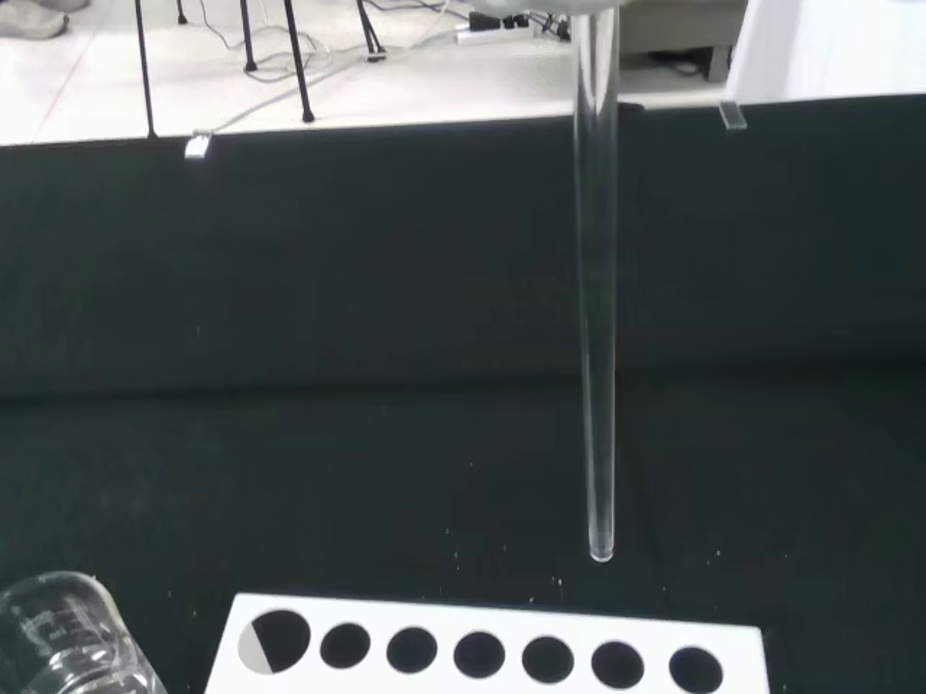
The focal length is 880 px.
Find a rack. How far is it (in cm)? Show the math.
Pixel: (494, 651)
Edges: (220, 644), (761, 644)
Size in pixels = 761 - 220 = 541 px
Real size ≈ 23.0 cm
Depth = focal length · real size / size in pixels = 880 · 23.0 / 541 = 37.4 cm
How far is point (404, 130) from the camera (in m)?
0.83
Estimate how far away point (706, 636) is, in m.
0.37
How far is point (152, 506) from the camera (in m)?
0.53
